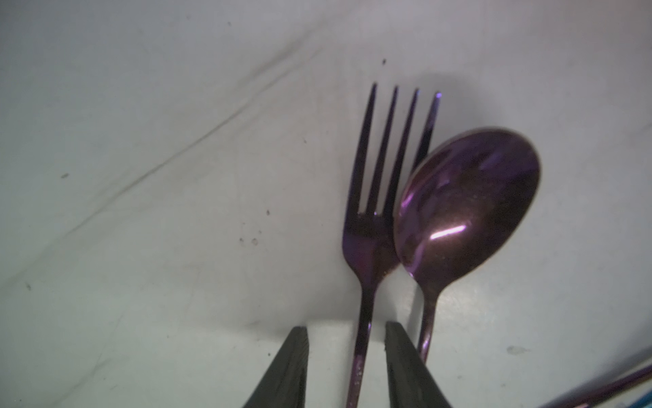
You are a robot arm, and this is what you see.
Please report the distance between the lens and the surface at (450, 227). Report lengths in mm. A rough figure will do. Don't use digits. seventy millimetres
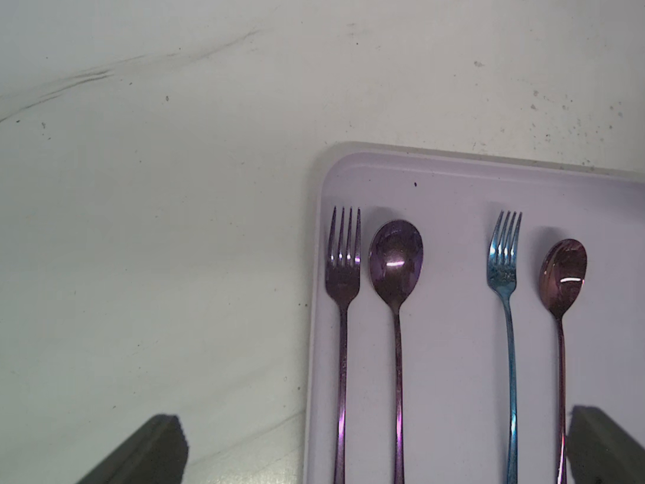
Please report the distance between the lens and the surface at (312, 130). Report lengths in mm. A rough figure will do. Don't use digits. two hundred eighty-one millimetres
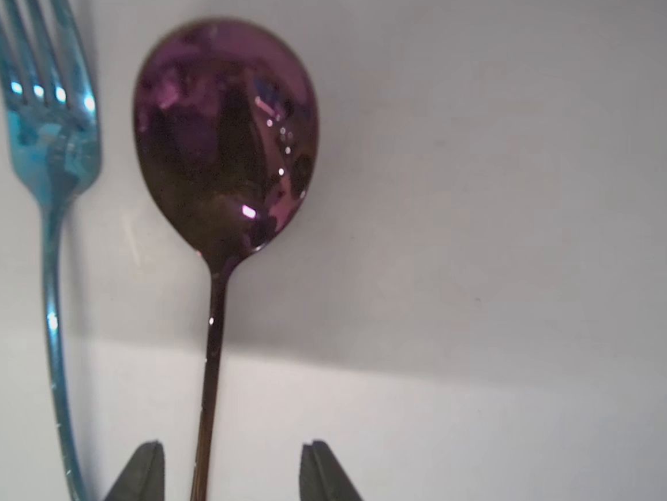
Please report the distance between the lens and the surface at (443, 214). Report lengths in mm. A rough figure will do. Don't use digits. one hundred four millimetres
